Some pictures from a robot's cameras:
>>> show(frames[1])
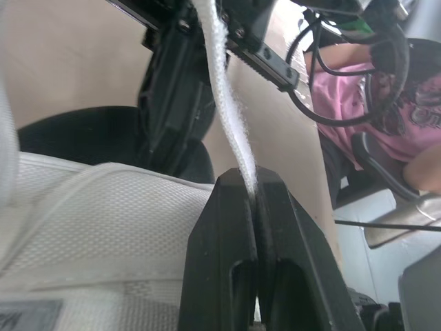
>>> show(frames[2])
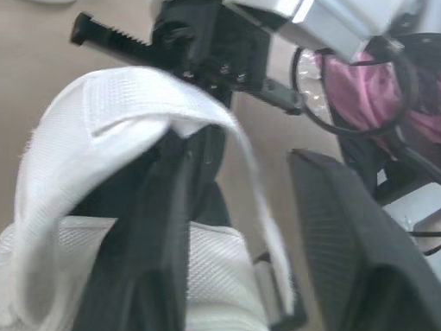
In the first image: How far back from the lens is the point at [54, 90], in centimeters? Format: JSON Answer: {"value_cm": 15.0}
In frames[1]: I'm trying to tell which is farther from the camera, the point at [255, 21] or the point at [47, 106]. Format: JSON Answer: {"value": "point at [47, 106]"}
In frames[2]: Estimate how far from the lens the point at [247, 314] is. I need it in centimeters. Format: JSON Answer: {"value_cm": 9.8}
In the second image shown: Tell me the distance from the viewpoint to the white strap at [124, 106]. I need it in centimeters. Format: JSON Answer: {"value_cm": 7.4}
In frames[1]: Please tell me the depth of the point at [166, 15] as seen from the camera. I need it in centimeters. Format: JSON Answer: {"value_cm": 12.1}
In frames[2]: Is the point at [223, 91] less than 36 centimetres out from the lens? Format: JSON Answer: {"value": true}
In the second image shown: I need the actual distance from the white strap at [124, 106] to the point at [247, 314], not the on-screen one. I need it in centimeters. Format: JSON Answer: {"value_cm": 6.7}
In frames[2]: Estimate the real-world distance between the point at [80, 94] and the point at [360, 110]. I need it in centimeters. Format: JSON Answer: {"value_cm": 81.9}
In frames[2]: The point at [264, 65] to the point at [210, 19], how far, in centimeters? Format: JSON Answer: {"value_cm": 3.2}
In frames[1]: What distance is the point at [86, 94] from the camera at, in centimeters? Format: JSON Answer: {"value_cm": 16.1}
